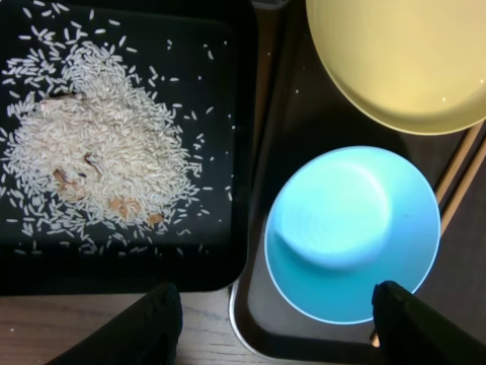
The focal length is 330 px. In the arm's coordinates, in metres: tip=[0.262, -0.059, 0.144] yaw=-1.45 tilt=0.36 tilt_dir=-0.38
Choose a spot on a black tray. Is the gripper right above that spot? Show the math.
Black tray: pixel (196, 21)
Going straight down, the gripper lands at: (237, 201)
Error right in the picture ~ -0.026 m
Error up in the picture ~ 0.123 m
Picture right, in the arm's axes = (cos(yaw), sin(yaw)) = (cos(-1.45), sin(-1.45)) = (0.121, -0.993)
Picture up, in the arm's axes = (-sin(yaw), cos(yaw)) = (0.993, 0.121)
Move = error right * picture right + error up * picture up = -0.026 * (0.121, -0.993) + 0.123 * (0.993, 0.121) = (0.119, 0.041) m
New position = tip + move = (0.262, -0.059) + (0.119, 0.041) = (0.381, -0.018) m
Length of the move = sqrt(0.119**2 + 0.041**2) = 0.126 m
Lined up (within 0.02 m)? 0.126 >= 0.02, so no
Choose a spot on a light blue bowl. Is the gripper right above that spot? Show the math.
Light blue bowl: pixel (354, 222)
Going straight down, the gripper lands at: (237, 201)
Error right in the picture ~ 0.092 m
Error up in the picture ~ -0.019 m
Picture right, in the arm's axes = (cos(yaw), sin(yaw)) = (cos(-1.45), sin(-1.45)) = (0.121, -0.993)
Picture up, in the arm's axes = (-sin(yaw), cos(yaw)) = (0.993, 0.121)
Move = error right * picture right + error up * picture up = 0.092 * (0.121, -0.993) + (-0.019) * (0.993, 0.121) = (-0.008, -0.094) m
New position = tip + move = (0.262, -0.059) + (-0.008, -0.094) = (0.254, -0.153) m
Length of the move = sqrt((-0.008)**2 + (-0.094)**2) = 0.094 m
Lined up (within 0.02 m)? 0.094 >= 0.02, so no
